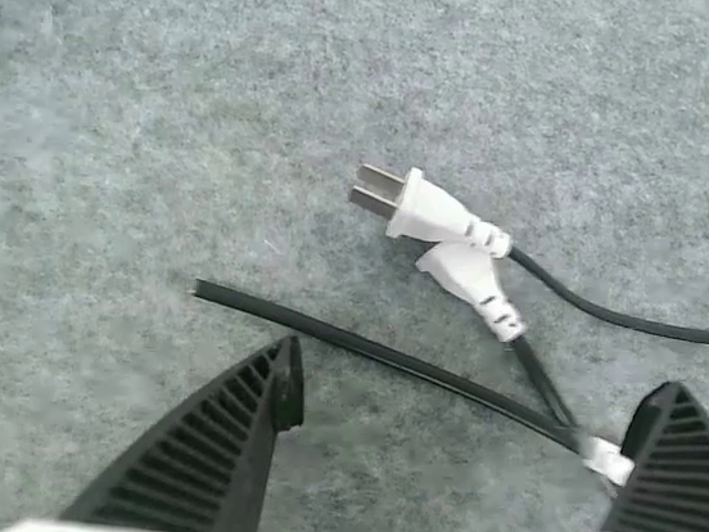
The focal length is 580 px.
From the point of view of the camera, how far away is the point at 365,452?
0.526 feet

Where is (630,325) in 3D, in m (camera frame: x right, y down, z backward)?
(0.092, 0.020, -0.194)

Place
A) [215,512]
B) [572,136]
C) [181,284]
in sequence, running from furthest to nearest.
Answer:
[572,136] > [181,284] > [215,512]

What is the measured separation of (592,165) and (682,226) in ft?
0.131

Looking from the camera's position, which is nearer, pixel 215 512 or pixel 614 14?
pixel 215 512

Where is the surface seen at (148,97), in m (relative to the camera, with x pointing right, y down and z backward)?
(-0.066, -0.054, -0.185)

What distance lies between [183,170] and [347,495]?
10.7 centimetres

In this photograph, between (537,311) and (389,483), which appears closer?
(389,483)

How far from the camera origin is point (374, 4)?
0.724 ft

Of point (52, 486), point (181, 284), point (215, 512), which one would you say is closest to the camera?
point (215, 512)

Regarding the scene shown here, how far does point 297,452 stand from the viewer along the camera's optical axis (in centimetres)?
15.6

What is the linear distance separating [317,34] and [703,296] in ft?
0.545

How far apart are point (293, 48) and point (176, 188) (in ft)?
0.225

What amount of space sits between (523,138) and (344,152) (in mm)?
69

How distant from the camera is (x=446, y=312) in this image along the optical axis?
0.181 metres

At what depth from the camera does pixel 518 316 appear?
7.09 inches

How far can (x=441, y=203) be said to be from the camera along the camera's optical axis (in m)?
0.171

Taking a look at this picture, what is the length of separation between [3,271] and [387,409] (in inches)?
4.39

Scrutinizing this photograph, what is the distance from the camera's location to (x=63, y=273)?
160 mm

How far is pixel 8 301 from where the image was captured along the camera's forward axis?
0.154 meters

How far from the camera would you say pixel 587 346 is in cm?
18.9

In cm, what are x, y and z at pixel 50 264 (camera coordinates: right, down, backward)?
(-8.4, -0.1, -16.0)

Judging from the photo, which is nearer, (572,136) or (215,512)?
(215,512)
